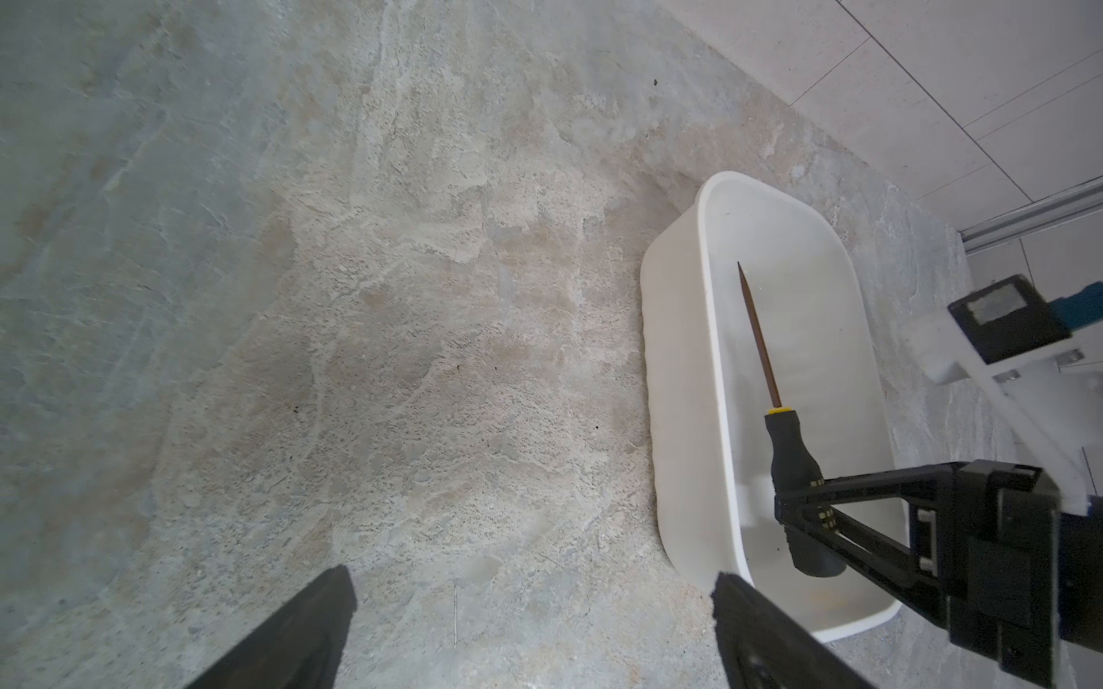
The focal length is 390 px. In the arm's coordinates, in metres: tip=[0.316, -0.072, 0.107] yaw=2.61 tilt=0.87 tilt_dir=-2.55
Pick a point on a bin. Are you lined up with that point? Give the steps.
Bin: at (681, 381)
Spot straight below the gripper: (442, 519)
Gap right in the picture: about 0.126 m
Gap up in the picture: about 0.068 m
Picture right, in the arm's axes = (cos(yaw), sin(yaw)) = (cos(2.61), sin(2.61)) = (-0.862, 0.507)
Picture up, in the arm's axes = (-sin(yaw), cos(yaw)) = (-0.507, -0.862)
Move = gap right * picture right + gap up * picture up = 0.126 * (-0.862, 0.507) + 0.068 * (-0.507, -0.862) = (-0.143, 0.005) m
New position = tip + move = (0.316, -0.072) + (-0.143, 0.005) = (0.173, -0.067) m
Length of the move = sqrt((-0.143)^2 + 0.005^2) = 0.143 m
Lined up (within 0.02 m)? 0.143 >= 0.02, so no
